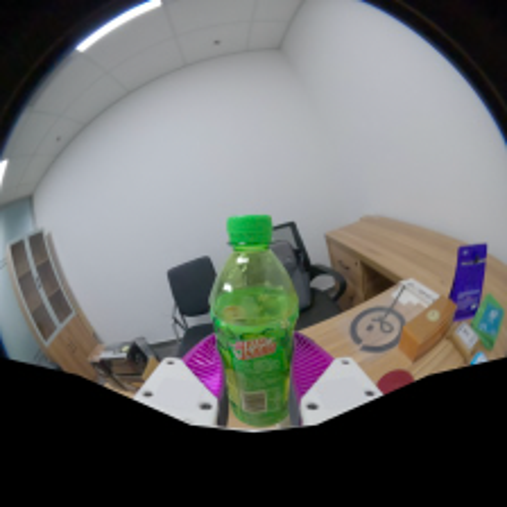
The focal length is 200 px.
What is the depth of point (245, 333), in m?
0.091
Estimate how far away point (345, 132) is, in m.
1.157
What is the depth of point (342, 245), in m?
0.983
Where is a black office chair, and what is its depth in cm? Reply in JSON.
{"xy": [193, 286], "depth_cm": 134.4}
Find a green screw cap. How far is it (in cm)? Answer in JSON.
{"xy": [250, 229], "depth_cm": 9.9}
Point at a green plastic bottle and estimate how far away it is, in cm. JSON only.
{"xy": [256, 324], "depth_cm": 9.1}
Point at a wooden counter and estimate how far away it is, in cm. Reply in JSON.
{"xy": [399, 245], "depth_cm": 70.8}
